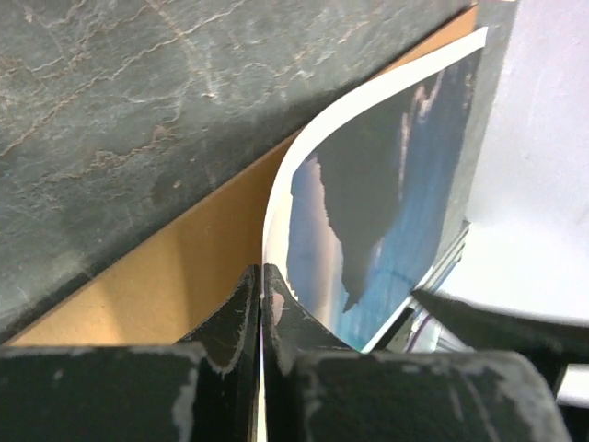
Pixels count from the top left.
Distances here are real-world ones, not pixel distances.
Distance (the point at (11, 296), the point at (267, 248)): 120 mm
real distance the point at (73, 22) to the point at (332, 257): 218 mm
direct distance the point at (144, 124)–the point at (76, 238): 46 mm
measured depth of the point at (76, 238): 131 mm
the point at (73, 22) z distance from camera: 108 mm
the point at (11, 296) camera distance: 120 mm
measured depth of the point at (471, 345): 271 mm
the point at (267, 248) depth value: 213 mm
